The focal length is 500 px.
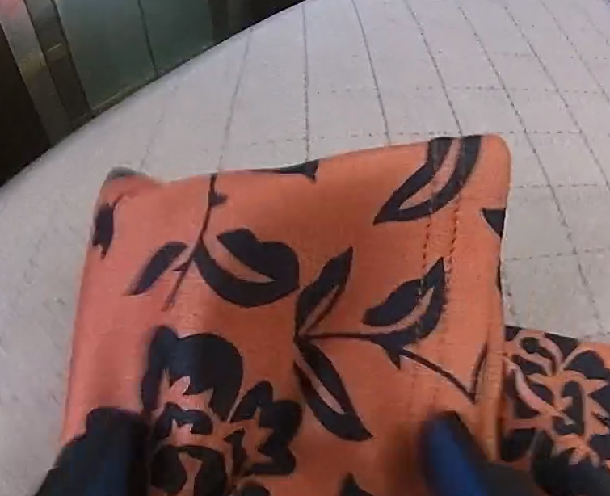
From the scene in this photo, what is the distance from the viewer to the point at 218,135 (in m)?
0.22

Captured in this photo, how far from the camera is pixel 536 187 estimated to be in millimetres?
198

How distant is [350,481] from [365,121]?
17.0 cm

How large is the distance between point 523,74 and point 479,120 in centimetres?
6.5

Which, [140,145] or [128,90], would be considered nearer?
[140,145]

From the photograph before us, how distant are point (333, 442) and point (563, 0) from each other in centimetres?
39.7

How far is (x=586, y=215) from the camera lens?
188 millimetres

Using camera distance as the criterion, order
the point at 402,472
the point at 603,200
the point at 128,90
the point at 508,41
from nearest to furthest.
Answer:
the point at 402,472
the point at 603,200
the point at 508,41
the point at 128,90

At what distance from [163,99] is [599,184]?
0.713ft

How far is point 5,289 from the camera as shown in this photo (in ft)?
0.55

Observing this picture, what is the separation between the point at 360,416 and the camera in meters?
0.10

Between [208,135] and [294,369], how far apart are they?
146 millimetres

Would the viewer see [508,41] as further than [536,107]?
Yes

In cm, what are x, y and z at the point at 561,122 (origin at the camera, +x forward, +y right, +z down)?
(22.9, 13.3, -6.7)

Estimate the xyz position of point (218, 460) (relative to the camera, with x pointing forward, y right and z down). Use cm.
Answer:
(9.6, -1.8, 4.4)

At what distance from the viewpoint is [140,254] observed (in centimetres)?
11.6

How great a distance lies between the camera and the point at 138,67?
0.59 m

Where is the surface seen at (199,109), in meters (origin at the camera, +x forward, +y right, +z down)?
(0.235, -0.051, -0.069)

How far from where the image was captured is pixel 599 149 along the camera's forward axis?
21.7cm

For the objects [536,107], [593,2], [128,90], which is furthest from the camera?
[128,90]

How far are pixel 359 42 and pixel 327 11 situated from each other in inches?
1.99

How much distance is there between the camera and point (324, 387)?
104 millimetres

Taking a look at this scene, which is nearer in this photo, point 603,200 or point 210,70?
point 603,200
